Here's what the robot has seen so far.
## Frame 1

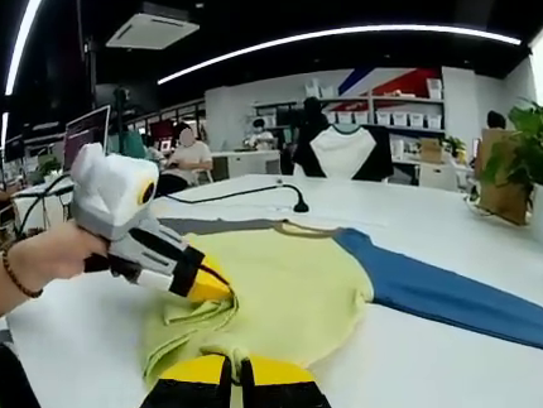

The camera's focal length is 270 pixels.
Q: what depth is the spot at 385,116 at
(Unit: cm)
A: 450.1cm
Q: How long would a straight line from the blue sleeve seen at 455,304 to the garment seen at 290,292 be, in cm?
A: 19.7cm
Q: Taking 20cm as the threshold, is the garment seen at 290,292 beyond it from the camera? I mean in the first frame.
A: yes
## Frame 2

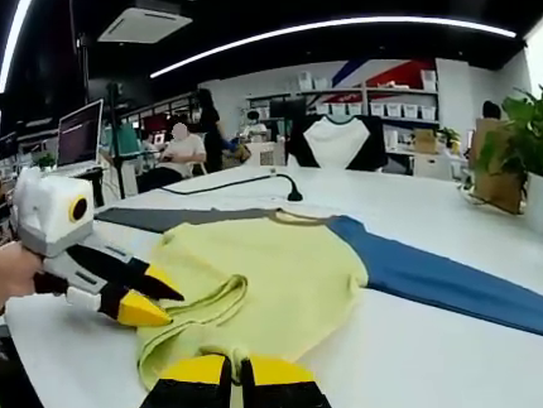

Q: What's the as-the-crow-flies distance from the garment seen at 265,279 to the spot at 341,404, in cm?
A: 16.9cm
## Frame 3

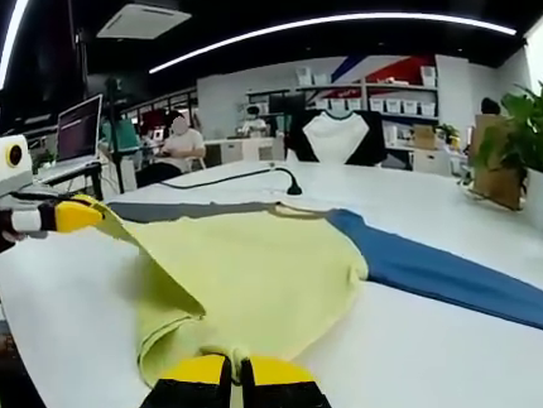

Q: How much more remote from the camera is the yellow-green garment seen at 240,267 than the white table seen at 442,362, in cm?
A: 14.9cm
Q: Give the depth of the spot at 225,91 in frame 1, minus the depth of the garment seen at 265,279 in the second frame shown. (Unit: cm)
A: 583.5cm
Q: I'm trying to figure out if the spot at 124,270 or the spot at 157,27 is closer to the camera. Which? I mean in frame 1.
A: the spot at 124,270
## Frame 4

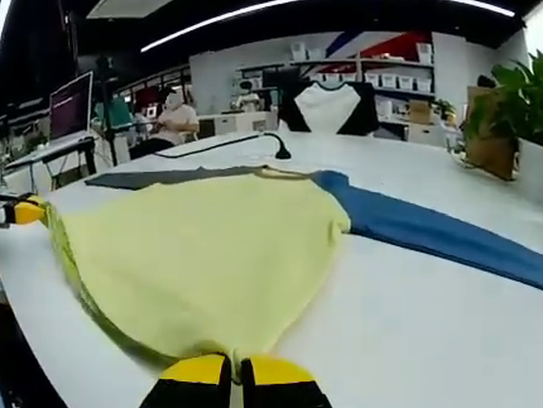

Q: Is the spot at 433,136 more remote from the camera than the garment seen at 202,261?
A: yes
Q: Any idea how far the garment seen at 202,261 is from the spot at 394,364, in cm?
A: 17.4cm
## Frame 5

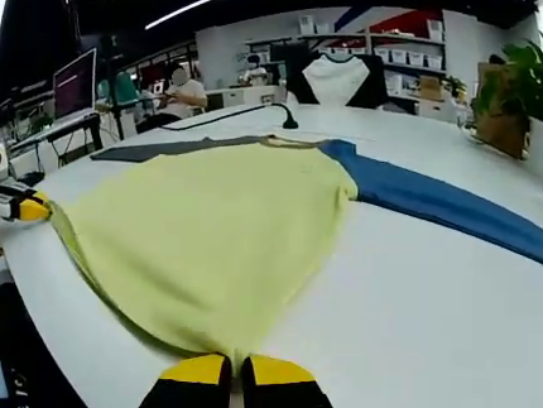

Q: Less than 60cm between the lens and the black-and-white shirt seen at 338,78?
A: no
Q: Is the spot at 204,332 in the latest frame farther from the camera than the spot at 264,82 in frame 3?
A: no
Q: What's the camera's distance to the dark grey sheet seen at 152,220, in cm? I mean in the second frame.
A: 52.4cm
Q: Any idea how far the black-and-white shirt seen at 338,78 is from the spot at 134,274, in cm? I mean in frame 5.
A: 120.5cm
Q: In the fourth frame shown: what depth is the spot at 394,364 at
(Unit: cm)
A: 12.4cm
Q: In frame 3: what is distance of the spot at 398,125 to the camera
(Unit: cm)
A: 433.9cm
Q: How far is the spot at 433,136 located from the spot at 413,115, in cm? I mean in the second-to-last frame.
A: 35.3cm
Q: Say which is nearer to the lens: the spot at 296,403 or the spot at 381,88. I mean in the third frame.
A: the spot at 296,403
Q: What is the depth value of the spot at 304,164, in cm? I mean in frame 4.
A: 57.1cm
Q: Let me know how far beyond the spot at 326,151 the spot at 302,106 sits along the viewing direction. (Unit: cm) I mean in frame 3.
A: 271.3cm
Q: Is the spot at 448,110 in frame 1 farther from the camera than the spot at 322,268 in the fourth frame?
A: yes
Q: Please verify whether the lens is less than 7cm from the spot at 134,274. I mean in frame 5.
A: no
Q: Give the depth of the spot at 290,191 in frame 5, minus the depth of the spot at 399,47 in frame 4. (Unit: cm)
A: -370.2cm
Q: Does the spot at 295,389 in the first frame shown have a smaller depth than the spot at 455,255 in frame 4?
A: yes
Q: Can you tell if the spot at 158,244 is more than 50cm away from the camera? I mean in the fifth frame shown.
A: no
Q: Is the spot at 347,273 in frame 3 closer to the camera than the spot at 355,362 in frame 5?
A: no
